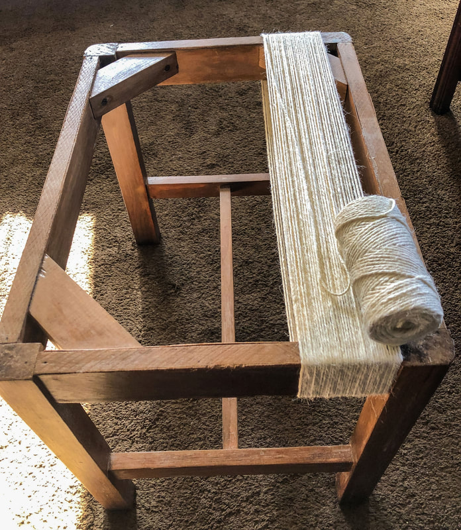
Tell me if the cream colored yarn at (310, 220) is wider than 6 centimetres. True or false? True.
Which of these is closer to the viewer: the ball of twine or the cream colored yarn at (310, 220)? ball of twine
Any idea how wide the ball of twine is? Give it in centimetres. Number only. 6.4
